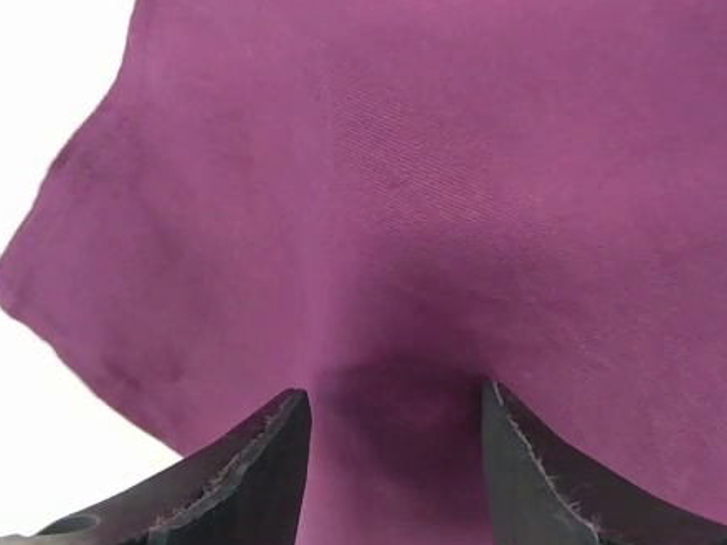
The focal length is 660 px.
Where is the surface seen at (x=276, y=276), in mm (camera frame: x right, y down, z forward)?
(-23, 1, 182)

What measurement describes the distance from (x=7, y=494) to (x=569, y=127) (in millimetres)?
226

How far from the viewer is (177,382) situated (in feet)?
0.690

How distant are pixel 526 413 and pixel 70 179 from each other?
6.20 inches

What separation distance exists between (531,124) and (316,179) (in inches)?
2.14

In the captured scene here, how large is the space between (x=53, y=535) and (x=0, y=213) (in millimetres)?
171

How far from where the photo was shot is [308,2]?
6.35 inches

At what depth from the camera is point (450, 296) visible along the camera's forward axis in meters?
0.157

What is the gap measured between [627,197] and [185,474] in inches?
4.38

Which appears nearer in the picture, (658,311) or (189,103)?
(658,311)

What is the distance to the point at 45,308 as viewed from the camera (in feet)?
0.715

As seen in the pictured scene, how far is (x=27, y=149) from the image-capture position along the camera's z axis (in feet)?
0.683

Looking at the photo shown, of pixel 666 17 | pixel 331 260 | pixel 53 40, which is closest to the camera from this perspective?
pixel 666 17

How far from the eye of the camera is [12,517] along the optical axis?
0.787 feet

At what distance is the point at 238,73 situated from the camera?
175 millimetres

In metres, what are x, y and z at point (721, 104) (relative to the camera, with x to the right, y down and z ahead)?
(0.080, -0.038, 0.142)

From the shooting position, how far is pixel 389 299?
0.161 metres

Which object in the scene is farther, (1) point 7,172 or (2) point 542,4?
(1) point 7,172

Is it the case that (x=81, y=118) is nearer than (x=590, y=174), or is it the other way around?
(x=590, y=174)

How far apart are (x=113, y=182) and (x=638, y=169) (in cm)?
14.9

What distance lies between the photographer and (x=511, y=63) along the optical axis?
0.150 m

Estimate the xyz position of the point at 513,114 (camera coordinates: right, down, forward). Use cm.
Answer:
(3.5, -3.6, 15.1)

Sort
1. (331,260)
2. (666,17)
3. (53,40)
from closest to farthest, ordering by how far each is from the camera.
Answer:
(666,17), (331,260), (53,40)
